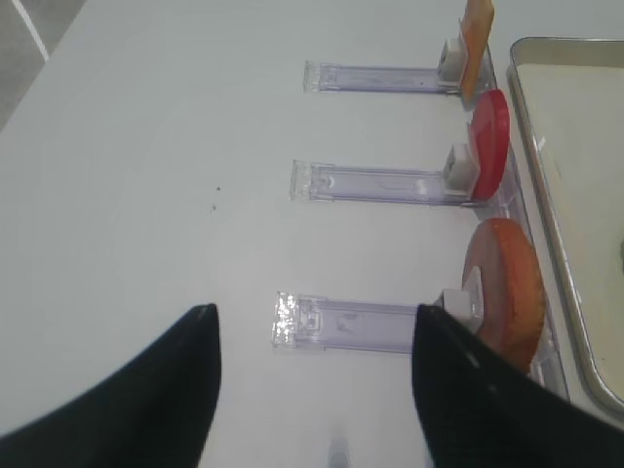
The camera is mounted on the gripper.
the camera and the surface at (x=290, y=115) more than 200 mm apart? Yes
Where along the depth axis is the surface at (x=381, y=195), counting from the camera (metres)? 0.372 m
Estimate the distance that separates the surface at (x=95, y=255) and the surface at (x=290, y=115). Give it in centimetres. 20.4 cm
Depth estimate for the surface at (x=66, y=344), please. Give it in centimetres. 31.9 cm
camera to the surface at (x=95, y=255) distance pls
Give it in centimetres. 36.0 cm
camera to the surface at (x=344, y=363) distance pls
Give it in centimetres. 29.2 cm
